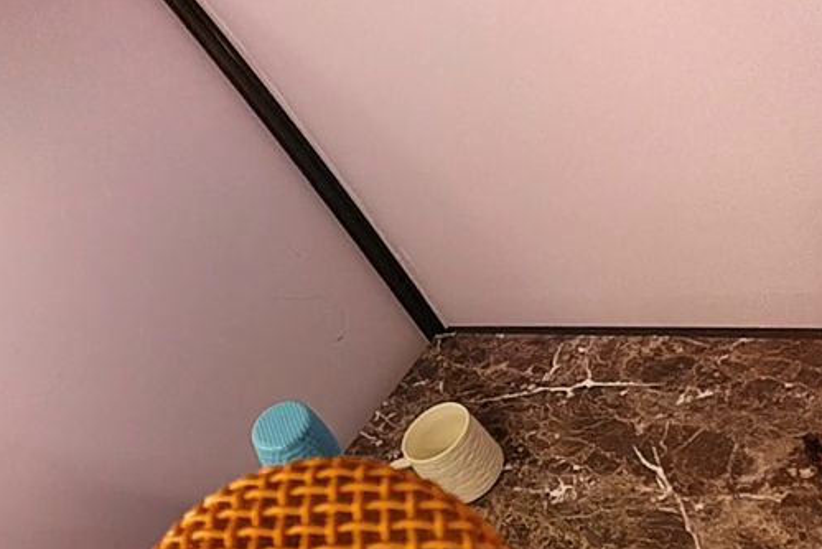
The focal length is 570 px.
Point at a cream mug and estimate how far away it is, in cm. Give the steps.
Pixel: (447, 447)
Edges: (408, 426), (500, 471)
Apparent size = sqrt((500 - 408)**2 + (471 - 426)**2) = 102 px
True size ~ 12.3 cm
Distance from the camera = focal length * true size / apparent size = 570 * 12.3 / 102 = 68.7 cm
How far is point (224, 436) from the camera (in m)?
0.834
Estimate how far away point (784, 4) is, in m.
0.303
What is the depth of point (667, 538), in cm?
43.9
